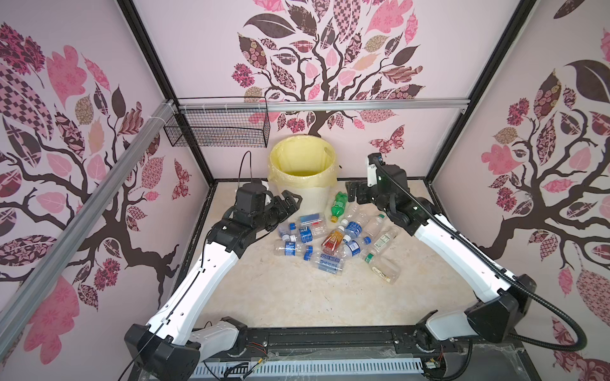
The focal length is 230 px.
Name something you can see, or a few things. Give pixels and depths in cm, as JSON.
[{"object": "soda water labelled bottle", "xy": [329, 264], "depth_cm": 87.4}, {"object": "black wire mesh basket", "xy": [176, 139], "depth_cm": 90.0}, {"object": "clear slim bottle beside bin", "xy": [284, 230], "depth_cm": 101.2}]
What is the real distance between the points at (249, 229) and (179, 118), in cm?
70.6
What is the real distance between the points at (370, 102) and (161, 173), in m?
0.870
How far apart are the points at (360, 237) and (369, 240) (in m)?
0.047
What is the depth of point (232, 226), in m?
0.502
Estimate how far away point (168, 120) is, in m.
0.855
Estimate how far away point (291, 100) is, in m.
0.946
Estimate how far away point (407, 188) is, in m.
0.558
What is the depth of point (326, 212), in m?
1.092
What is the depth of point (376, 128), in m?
1.070
